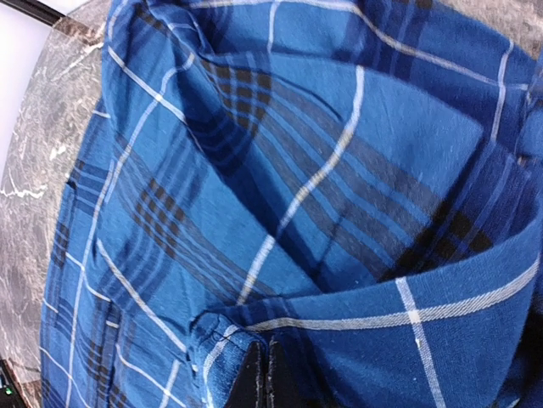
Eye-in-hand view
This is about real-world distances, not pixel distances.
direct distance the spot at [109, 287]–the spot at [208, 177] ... 11 cm
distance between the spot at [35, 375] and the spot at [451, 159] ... 50 cm
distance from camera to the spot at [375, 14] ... 11 cm
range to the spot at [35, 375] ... 27 cm
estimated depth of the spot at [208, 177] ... 13 cm
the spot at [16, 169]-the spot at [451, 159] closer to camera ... the spot at [451, 159]
